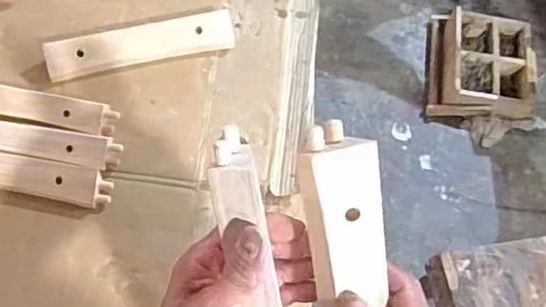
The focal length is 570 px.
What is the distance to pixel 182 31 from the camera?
773 millimetres

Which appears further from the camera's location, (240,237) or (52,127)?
(52,127)

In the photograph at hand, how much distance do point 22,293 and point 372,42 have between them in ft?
4.756

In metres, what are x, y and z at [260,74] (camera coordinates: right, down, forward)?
(-0.019, -0.108, 0.795)

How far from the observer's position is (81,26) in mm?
798

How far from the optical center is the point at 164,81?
76.6 centimetres

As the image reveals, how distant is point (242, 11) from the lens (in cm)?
83.4

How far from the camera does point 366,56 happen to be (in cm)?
183.5

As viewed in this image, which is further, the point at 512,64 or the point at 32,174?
the point at 512,64

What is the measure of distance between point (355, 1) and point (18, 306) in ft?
5.123

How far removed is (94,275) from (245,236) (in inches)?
14.81

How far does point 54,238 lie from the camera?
666 millimetres

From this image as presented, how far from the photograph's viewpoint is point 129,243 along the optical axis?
0.676 m

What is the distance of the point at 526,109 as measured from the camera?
1702mm

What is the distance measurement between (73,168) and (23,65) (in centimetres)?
18.0

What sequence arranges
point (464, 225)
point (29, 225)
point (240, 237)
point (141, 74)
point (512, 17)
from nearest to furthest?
point (240, 237) → point (29, 225) → point (141, 74) → point (464, 225) → point (512, 17)

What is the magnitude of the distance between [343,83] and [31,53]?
1.167 m

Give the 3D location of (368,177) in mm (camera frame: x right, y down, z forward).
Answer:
(60, 16, 369)

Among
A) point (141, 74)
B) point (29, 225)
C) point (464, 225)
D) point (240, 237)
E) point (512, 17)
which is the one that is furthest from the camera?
point (512, 17)

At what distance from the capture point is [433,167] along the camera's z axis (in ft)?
5.475

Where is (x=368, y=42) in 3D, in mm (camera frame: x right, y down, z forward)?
(295, -347, 1858)

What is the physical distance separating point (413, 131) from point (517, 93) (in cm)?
34.2

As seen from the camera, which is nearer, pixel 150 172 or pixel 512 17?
pixel 150 172
